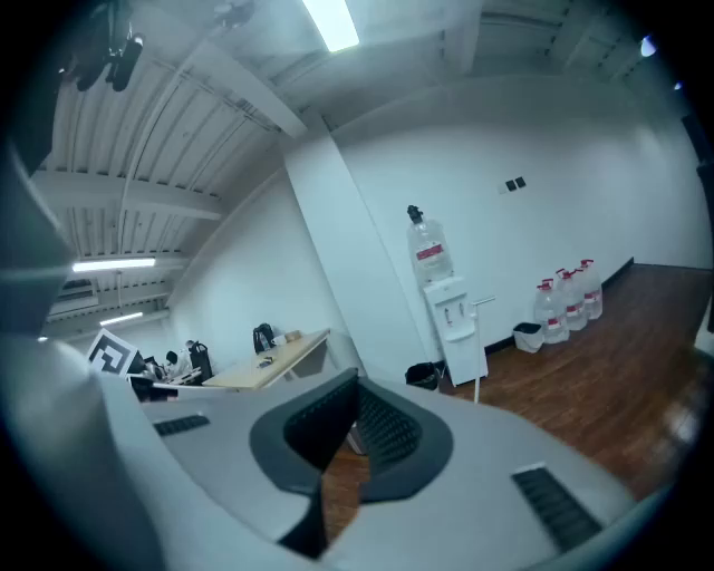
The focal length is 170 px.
> What is the true 3D distance from the spot at pixel (333, 199) to the spot at (476, 385)?
1.61 m
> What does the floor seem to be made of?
The floor seems to be made of brown wood or a wood-look laminate.
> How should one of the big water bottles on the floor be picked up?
By its top handle, keeping it upright.
> Report the depth value at the spot at (476, 385).
0.66 m
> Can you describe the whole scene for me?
This is a fisheye view of a white-walled indoor room with exposed ceiling beams and bright strip lights. A water dispenser stands against the wall with several large bottles on the floor to its right, and a table with a dark bag on it is to the left. Pale gripper parts with a dark centre fill the foreground.
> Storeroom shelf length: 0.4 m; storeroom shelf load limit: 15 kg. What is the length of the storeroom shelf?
0.4 m
